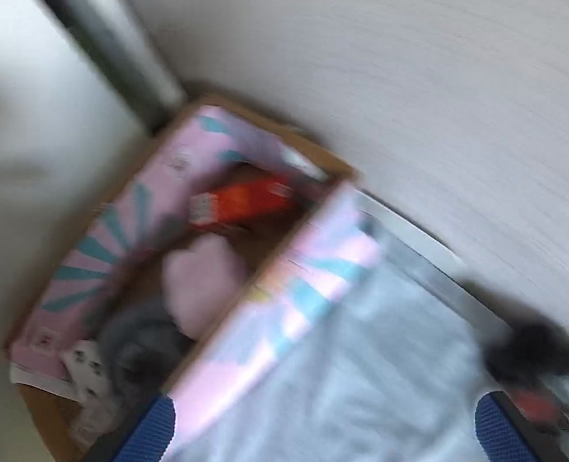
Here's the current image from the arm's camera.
**Find the depth of pixel (31,392).**
281 mm

**What's the camera's distance to pixel (285,458)?**
251 mm

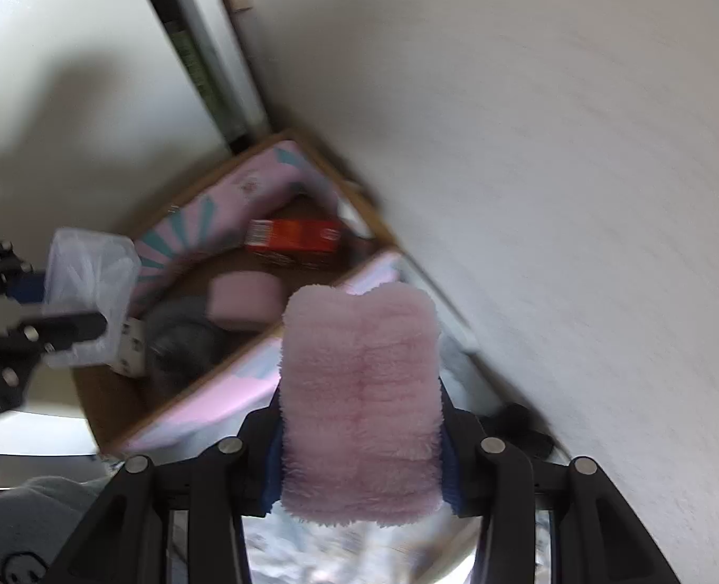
**Find the depth of pixel (246,293).**
288 mm

**What's the camera's distance to pixel (220,512)?**
51 mm

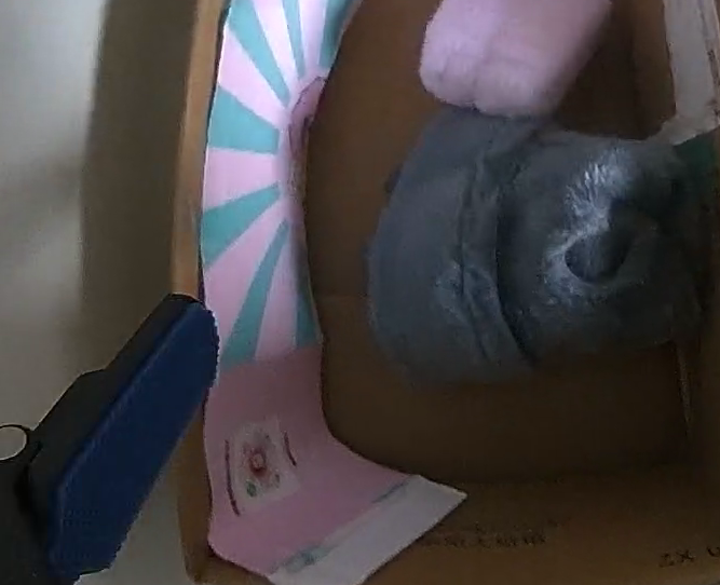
**Find the depth of pixel (59,474).**
78 mm

**What's the camera's distance to pixel (348,322)?**
279 mm

